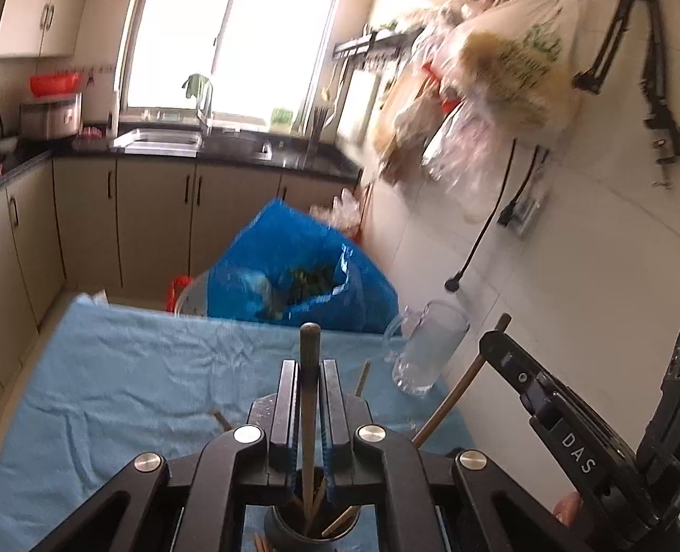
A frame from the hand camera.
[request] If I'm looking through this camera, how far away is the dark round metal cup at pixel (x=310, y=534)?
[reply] 23.0 centimeters
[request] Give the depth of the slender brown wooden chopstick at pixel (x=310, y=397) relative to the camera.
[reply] 11.5 centimeters
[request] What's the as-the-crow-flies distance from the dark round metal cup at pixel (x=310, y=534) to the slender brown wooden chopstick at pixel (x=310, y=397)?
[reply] 22.4 centimeters
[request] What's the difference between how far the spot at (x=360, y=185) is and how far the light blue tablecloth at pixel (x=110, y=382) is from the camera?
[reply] 102.5 centimeters
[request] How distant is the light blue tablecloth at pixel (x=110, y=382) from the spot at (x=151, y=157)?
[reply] 110.2 centimeters
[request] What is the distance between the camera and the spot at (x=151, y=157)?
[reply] 112.5 centimeters
